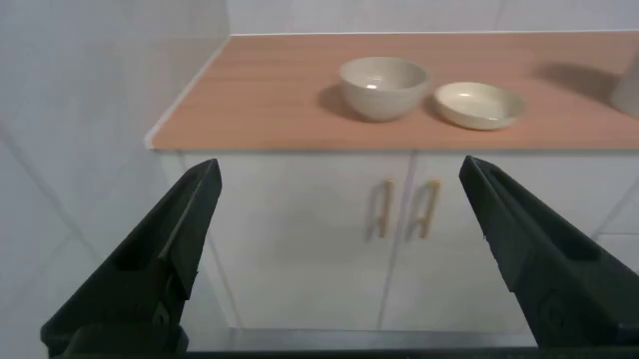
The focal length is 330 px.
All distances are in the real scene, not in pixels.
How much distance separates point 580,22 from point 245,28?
0.834m

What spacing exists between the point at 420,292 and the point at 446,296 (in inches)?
2.20

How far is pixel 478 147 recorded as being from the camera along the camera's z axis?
17.00 inches

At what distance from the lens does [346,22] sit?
825 millimetres

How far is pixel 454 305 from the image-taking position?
0.673 metres

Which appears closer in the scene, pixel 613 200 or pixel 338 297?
pixel 613 200

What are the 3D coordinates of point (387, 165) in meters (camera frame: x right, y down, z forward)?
(0.097, -0.025, 0.464)

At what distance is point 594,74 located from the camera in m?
0.640

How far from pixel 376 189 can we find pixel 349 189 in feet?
0.133

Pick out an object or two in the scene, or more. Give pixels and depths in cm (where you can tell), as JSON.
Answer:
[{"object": "counter", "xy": [259, 90], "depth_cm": 57.3}, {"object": "dish", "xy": [477, 105], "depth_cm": 50.9}, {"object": "cabinet doors", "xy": [299, 239], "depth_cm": 56.4}, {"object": "bowl", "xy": [384, 85]}]

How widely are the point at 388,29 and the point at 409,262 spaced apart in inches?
23.08

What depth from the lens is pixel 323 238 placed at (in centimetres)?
56.1

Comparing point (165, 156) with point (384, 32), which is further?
point (384, 32)

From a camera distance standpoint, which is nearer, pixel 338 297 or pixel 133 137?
pixel 133 137

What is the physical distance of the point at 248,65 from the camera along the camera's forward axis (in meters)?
0.663

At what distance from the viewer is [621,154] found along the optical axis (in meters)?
0.435

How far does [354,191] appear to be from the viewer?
497 mm

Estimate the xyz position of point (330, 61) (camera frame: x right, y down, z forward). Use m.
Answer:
(0.025, -0.254, 0.686)
